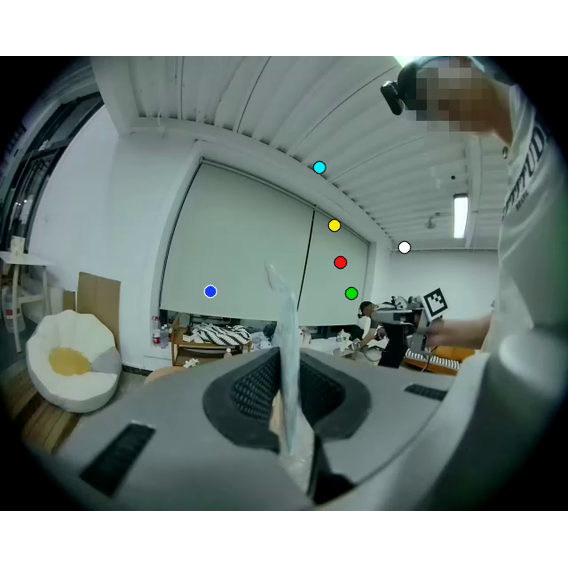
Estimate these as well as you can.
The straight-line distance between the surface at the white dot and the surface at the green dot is 2.07 m.
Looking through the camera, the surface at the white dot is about 2.73 m away.
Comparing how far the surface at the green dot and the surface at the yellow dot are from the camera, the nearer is the surface at the yellow dot.
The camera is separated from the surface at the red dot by 2.34 m.
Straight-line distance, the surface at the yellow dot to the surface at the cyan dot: 1.01 m.
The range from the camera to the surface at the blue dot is 1.40 m.
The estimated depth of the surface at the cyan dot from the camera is 1.50 m.
